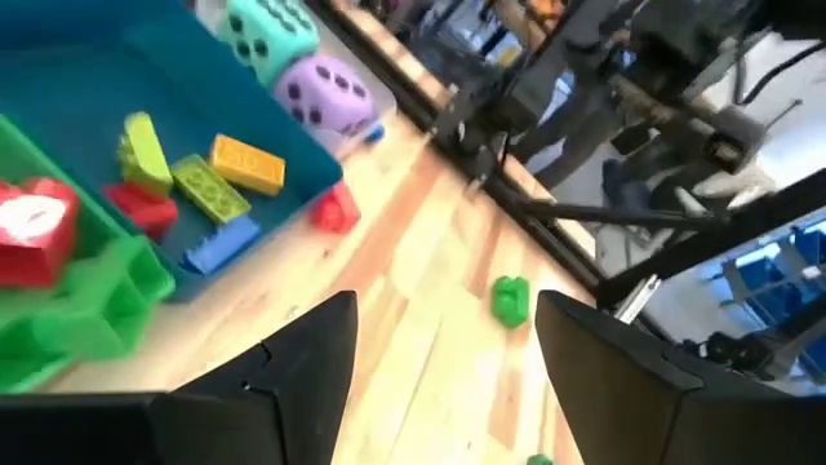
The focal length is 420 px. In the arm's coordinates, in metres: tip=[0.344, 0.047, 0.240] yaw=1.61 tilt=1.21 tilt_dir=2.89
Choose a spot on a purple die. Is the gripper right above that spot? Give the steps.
Purple die: at (319, 91)
Where the gripper would land: below the picture
Offset right in the picture ≈ -0.022 m
Offset up in the picture ≈ 0.329 m
Picture right, in the arm's axes = (cos(yaw), sin(yaw)) = (cos(1.61), sin(1.61)) = (-0.039, 0.999)
Picture up, in the arm's axes = (-sin(yaw), cos(yaw)) = (-0.999, -0.039)
Move = offset right × picture right + offset up × picture up = -0.022 × (-0.039, 0.999) + 0.329 × (-0.999, -0.039) = (-0.328, -0.035) m
Goal = tip + move = (0.344, 0.047) + (-0.328, -0.035) = (0.016, 0.012) m
Distance to move = √((-0.328)² + (-0.035)²) = 0.330 m
Lined up (within 0.02 m)? 0.330 ≥ 0.02, so no
